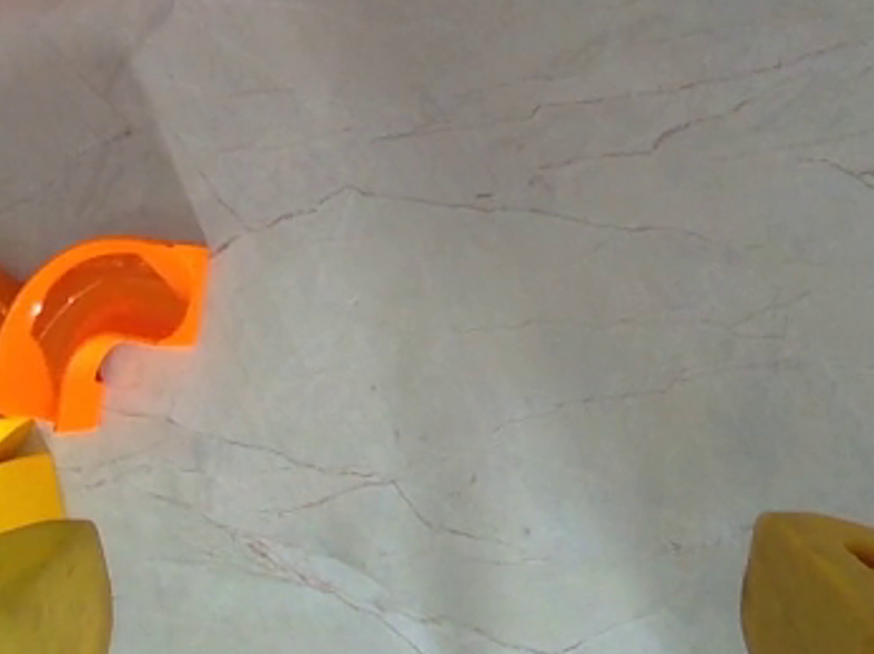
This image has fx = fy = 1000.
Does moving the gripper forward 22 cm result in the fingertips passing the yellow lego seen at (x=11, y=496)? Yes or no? yes
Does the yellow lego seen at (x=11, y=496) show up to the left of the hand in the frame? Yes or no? yes
